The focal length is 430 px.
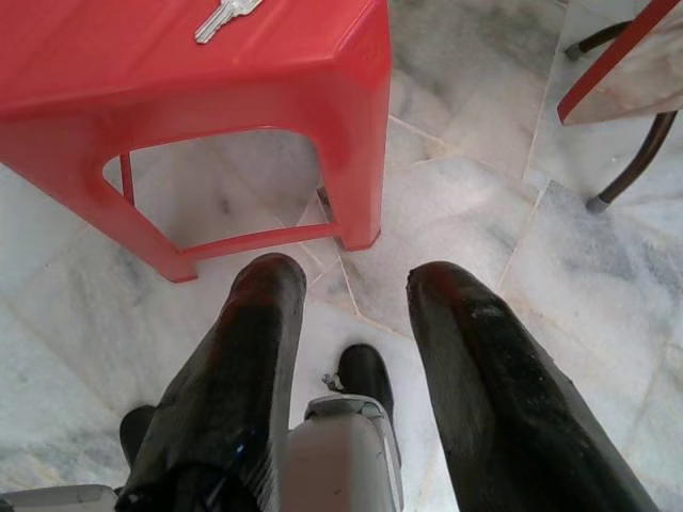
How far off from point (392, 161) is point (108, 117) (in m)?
0.521

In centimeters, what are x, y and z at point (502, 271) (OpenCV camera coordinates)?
(26.4, 3.2, 68.9)

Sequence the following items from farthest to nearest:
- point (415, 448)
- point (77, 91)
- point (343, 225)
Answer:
point (415, 448)
point (343, 225)
point (77, 91)

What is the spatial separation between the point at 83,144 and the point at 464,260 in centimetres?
56.2

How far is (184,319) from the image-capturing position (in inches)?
26.25

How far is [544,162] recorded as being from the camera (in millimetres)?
721

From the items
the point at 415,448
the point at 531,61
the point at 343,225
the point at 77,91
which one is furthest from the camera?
the point at 531,61

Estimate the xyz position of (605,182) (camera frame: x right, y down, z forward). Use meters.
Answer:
(0.451, -0.116, 0.718)

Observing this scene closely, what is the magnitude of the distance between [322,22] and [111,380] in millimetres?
619

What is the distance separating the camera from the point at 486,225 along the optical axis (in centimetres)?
70.0

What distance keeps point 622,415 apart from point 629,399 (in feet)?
0.088

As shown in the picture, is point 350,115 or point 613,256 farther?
point 613,256

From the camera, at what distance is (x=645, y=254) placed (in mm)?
702

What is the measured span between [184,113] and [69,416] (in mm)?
600

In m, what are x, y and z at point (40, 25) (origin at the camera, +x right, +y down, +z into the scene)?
(-0.172, -0.132, 0.250)

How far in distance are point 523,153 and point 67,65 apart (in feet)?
2.200

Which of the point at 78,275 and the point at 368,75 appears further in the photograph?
the point at 78,275

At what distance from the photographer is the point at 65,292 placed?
67.3 cm

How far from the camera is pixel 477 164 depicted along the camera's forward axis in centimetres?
71.7

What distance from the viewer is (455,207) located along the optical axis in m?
0.703

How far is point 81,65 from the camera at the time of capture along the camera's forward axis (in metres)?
0.247

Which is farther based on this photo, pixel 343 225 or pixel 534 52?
pixel 534 52

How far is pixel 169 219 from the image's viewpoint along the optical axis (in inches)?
27.19
